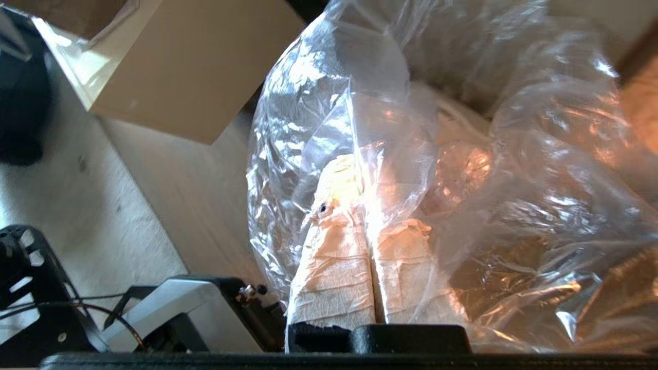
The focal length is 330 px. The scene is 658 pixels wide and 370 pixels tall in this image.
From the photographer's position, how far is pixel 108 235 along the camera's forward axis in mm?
1122

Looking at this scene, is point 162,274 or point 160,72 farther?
point 162,274

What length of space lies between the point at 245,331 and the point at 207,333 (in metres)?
0.084

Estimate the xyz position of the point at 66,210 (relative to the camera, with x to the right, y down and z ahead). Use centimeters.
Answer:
(-99.2, 8.3, 123.8)

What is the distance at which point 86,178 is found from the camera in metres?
1.226

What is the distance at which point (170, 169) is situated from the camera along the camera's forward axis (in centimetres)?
108.9

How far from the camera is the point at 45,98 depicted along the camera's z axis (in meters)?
1.394

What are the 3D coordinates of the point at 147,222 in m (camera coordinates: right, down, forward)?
(-0.588, 0.110, 1.064)

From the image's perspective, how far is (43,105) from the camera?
1.395m

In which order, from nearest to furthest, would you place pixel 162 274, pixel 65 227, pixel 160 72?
1. pixel 160 72
2. pixel 162 274
3. pixel 65 227

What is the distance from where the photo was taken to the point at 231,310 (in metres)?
0.617

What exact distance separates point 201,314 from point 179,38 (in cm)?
51.8

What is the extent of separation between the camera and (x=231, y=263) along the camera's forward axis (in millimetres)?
920

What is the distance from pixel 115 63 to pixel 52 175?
106.5 cm

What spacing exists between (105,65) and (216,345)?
0.551m

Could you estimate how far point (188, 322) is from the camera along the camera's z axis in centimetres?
64.8

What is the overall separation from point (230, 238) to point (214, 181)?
0.189m

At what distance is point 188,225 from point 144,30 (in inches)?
23.55

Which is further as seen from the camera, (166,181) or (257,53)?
(166,181)

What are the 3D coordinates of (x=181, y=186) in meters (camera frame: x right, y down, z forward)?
(-0.471, -0.007, 1.054)

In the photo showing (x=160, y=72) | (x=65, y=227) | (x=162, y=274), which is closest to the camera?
(x=160, y=72)

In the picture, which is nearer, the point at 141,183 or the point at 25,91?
the point at 141,183

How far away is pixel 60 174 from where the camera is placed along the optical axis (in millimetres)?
1292
